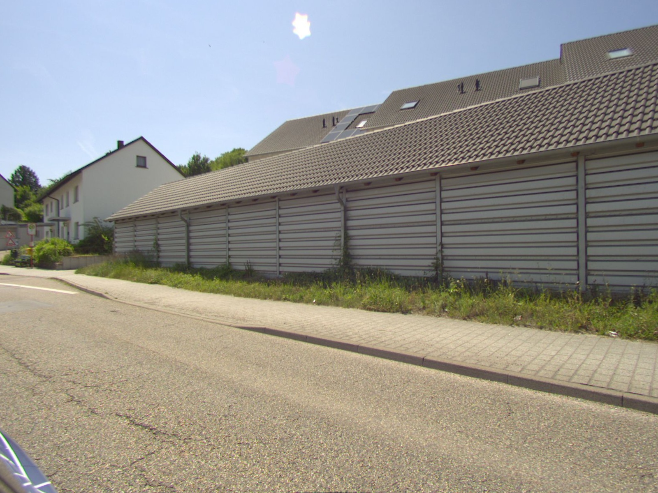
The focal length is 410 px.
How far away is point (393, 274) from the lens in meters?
9.85

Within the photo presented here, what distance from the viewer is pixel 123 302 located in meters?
11.2

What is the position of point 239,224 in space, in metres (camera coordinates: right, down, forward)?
(-3.07, -0.74, 14.13)

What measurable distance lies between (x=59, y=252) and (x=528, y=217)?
27.8 m

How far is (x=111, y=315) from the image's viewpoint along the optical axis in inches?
364

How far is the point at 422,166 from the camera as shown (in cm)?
909

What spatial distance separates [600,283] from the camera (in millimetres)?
7012

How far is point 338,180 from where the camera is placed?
1069cm

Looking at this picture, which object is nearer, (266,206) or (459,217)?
(459,217)

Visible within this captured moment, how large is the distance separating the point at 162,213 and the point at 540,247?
47.1 ft

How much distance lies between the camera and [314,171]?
12.6m

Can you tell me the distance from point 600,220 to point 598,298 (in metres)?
1.34

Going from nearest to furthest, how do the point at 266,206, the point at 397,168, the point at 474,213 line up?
1. the point at 474,213
2. the point at 397,168
3. the point at 266,206

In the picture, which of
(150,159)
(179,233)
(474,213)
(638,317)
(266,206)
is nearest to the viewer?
(638,317)

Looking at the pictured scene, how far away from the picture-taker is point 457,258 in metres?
8.83

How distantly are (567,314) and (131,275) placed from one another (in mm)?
15757

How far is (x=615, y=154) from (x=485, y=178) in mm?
2208

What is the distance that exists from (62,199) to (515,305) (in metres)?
39.2

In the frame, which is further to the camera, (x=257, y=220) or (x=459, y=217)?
(x=257, y=220)

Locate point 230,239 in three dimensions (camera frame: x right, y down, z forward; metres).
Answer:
(-3.47, -0.25, 14.51)

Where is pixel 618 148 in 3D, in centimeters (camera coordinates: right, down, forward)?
(489, -162, 686)

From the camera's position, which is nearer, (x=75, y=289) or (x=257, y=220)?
(x=257, y=220)

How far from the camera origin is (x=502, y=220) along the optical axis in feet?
26.8
